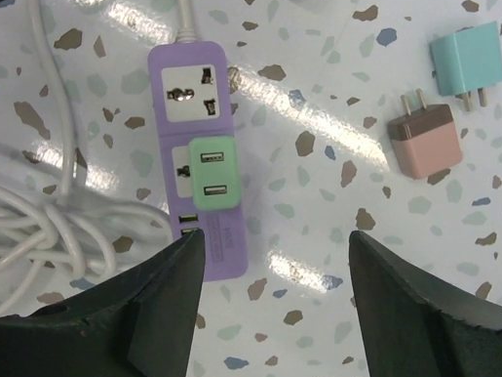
Operator: Estimate the distance from the fingertips to the teal plug @ (468,59). (Unit: cm)
Robot: 20.8cm
Operator: Estimate the distance from the fingertips to the purple power strip. (Unit: cm)
Robot: 11.8cm
Operator: Estimate the distance from the fingertips to the brown plug @ (424,137). (Unit: cm)
Robot: 17.0cm
